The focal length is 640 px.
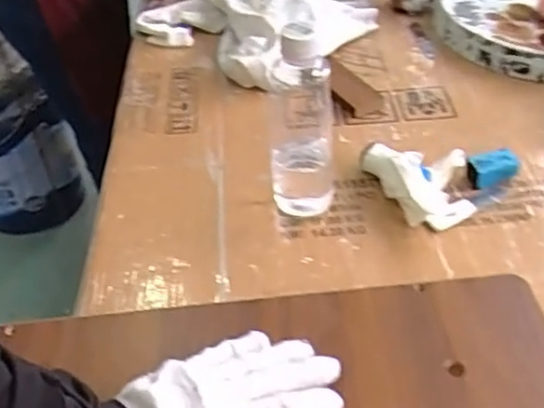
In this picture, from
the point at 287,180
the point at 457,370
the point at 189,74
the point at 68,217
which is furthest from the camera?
the point at 68,217

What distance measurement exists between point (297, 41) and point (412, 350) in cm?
24.6

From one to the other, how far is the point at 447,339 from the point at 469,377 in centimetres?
3.4

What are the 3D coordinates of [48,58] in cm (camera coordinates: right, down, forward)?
(-39.1, -25.7, 115.5)

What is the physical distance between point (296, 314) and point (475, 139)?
291 mm

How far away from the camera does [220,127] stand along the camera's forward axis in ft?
2.38

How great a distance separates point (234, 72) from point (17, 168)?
1010mm

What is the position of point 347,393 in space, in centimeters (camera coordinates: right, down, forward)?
(5.4, 13.3, 45.4)

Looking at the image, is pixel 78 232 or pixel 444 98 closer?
pixel 444 98

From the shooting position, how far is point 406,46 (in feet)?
2.66

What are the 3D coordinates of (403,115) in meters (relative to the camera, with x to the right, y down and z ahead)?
(0.147, -0.098, 0.703)

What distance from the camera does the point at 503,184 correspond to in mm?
608

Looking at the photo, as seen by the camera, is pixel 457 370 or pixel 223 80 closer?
pixel 457 370

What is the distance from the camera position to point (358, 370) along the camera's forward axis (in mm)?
469

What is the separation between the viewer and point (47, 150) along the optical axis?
5.277ft

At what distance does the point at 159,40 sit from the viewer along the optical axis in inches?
33.46

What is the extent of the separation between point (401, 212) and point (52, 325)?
312 millimetres

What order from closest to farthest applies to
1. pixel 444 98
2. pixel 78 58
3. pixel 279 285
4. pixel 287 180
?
pixel 279 285 → pixel 287 180 → pixel 444 98 → pixel 78 58

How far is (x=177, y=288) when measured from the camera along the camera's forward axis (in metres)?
0.55

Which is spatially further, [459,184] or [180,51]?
[180,51]

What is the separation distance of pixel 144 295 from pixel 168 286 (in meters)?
0.02

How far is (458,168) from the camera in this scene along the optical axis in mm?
617

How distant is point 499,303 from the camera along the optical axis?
0.50 m
